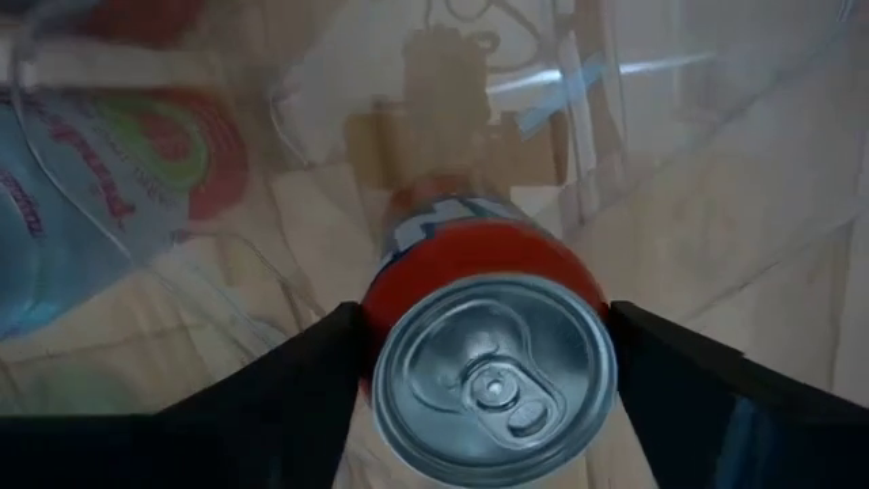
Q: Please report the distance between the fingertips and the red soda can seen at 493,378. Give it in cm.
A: 1.7cm
